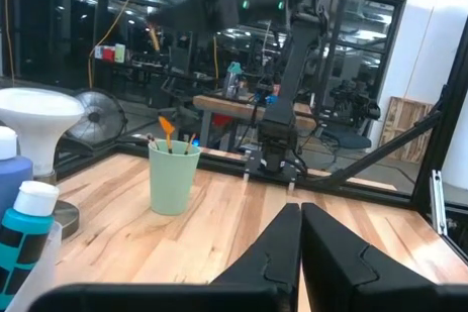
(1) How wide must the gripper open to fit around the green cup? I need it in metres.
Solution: approx. 0.066 m
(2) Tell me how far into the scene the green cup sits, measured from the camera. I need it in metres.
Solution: approx. 0.494 m
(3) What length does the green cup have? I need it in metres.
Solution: approx. 0.123 m
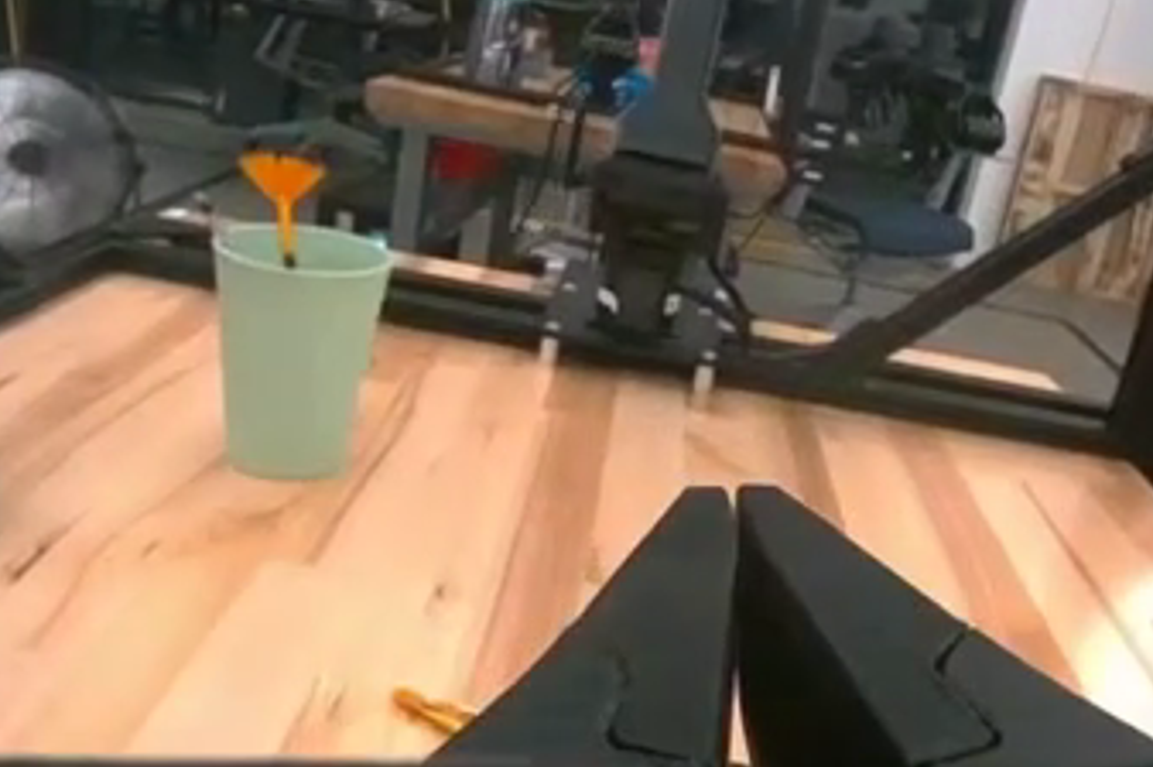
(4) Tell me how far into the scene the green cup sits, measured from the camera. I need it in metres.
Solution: approx. 0.490 m
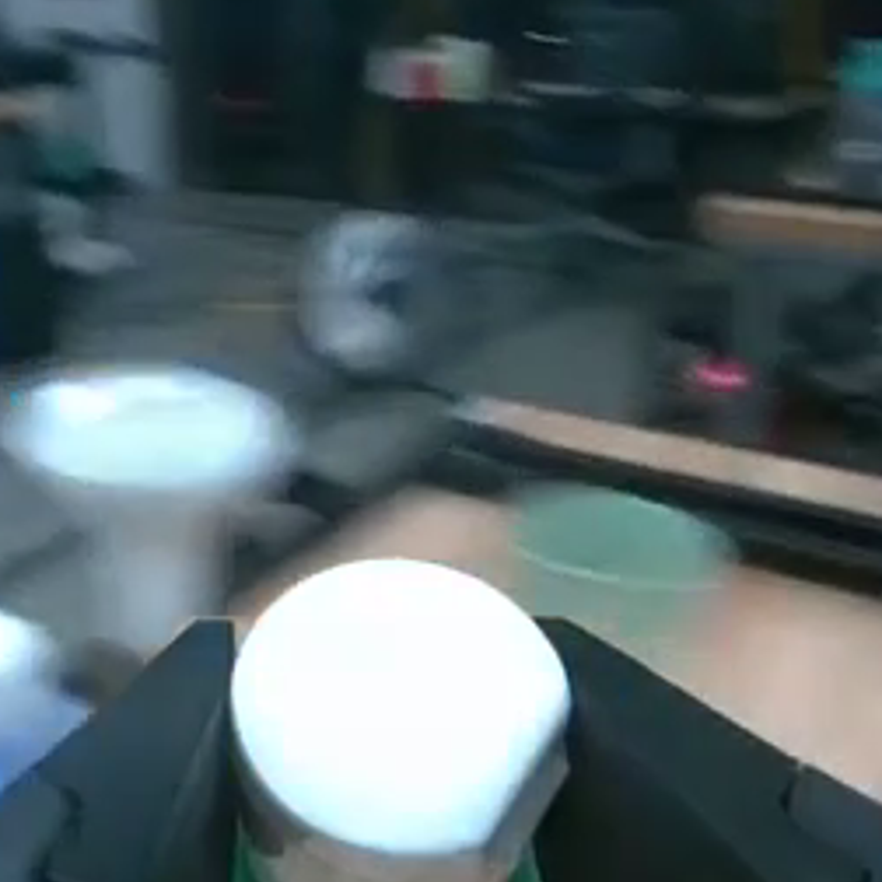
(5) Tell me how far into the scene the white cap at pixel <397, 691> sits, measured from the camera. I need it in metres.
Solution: approx. 0.090 m
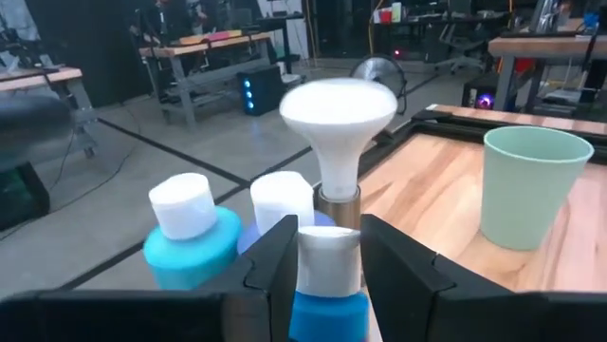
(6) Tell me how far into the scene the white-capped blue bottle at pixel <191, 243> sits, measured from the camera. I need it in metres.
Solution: approx. 0.144 m
